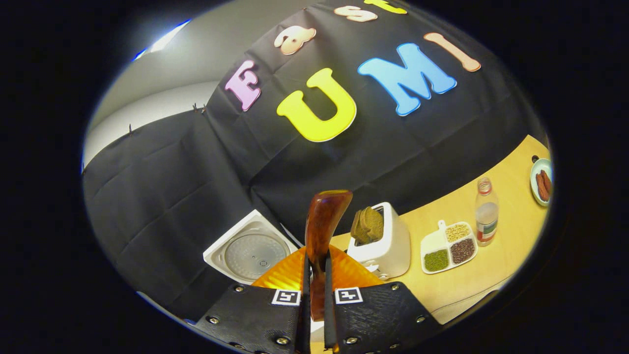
Point (x=354, y=288) has a depth from the camera of 0.07m.
In this photo, of the spoon seen at (x=325, y=216) and the white toaster seen at (x=388, y=248), the more distant one is the white toaster.
For point (x=428, y=200) versus point (x=321, y=235), closer to the camera is point (x=321, y=235).
A straight line from the spoon seen at (x=325, y=216) to the white toaster seen at (x=388, y=248) would be 0.30m long.
The cooker lid seen at (x=248, y=256) sits 0.40m from the camera.
